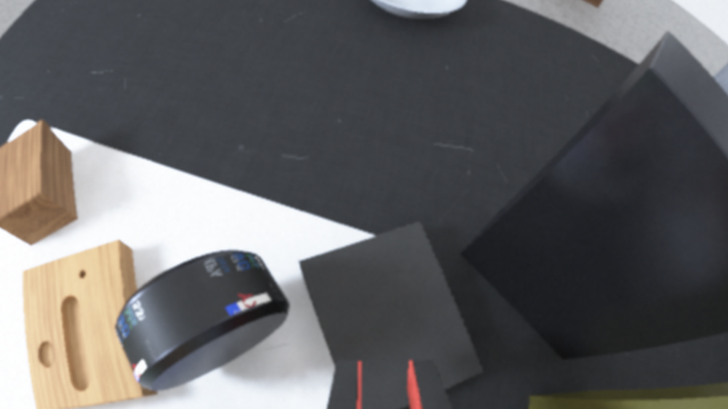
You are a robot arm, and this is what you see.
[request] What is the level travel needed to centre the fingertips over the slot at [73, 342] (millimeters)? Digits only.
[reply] 183
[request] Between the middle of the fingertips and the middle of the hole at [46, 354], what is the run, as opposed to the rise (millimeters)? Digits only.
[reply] 207
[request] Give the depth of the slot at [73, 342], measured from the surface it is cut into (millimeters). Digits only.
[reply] 7
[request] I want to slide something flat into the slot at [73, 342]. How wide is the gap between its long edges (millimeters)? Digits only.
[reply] 17
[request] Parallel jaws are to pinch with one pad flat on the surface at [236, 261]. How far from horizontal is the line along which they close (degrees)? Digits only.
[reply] 40
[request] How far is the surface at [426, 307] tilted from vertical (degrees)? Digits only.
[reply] 90
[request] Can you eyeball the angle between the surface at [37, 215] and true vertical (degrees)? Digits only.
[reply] 0
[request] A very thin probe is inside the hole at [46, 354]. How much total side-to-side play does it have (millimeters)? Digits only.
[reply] 17
